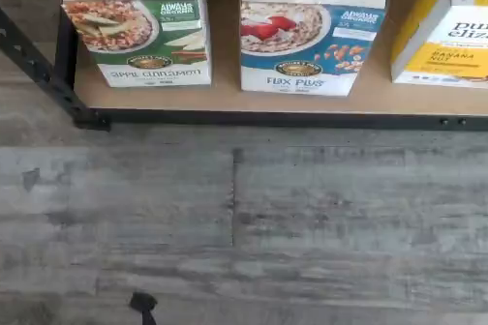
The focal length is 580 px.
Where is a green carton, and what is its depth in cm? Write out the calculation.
Pixel: (136, 15)
Endpoints: (69, 17), (206, 17)
Span in pixels = 206 − 69 = 137 px
Actual span ≈ 12.8 cm
Depth = focal length × actual span ÷ span in pixels = 580 × 12.8 ÷ 137 = 54.2 cm
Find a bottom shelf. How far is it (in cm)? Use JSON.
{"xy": [256, 103], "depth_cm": 70.3}
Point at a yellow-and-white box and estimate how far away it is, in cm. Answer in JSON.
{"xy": [442, 20], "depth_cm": 52.2}
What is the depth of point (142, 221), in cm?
77.4
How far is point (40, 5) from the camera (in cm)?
83.9
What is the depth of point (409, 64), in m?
0.63
